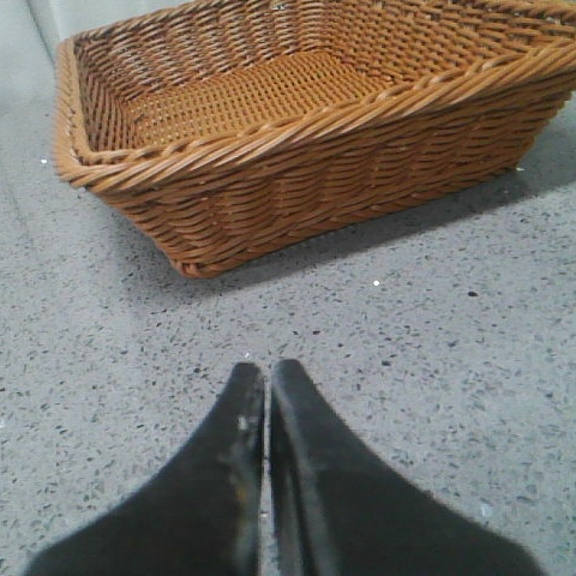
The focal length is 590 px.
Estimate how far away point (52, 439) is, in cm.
19.3
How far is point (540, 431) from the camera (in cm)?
16.2
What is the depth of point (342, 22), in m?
0.464
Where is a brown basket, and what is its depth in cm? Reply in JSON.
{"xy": [183, 147], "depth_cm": 19.9}
